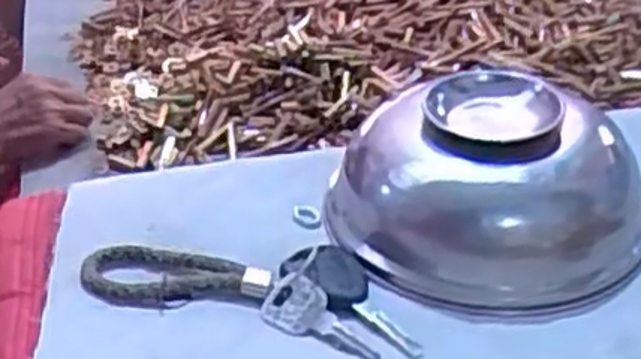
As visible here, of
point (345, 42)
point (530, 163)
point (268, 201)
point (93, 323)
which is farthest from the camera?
point (345, 42)

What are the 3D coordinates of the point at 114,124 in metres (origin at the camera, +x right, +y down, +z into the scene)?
(-0.202, -0.053, 0.927)

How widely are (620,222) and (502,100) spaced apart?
0.241 feet

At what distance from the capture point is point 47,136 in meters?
0.883

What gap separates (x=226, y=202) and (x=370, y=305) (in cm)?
9.0

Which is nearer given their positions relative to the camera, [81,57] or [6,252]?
[6,252]

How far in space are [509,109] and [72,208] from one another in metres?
0.209

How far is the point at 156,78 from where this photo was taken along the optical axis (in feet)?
3.256

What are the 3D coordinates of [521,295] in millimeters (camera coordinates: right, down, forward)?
(82, 47, 405)

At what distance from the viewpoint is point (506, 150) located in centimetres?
40.7

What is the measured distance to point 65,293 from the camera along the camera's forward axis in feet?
1.260

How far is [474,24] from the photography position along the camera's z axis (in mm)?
952

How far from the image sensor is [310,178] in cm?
48.2

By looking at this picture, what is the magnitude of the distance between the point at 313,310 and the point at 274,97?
20.68 inches

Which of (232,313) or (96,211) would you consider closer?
(232,313)

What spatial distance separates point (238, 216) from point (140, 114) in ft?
1.704

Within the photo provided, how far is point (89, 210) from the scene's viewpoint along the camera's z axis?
44.8 cm

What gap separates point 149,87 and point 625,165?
62.6 cm

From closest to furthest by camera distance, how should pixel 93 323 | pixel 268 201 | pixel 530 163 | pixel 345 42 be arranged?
pixel 93 323, pixel 530 163, pixel 268 201, pixel 345 42

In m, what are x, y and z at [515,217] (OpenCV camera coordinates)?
(0.081, 0.016, 0.414)

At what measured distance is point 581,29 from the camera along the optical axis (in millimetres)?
1029

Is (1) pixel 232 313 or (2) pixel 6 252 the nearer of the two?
(1) pixel 232 313

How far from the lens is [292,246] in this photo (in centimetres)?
41.9
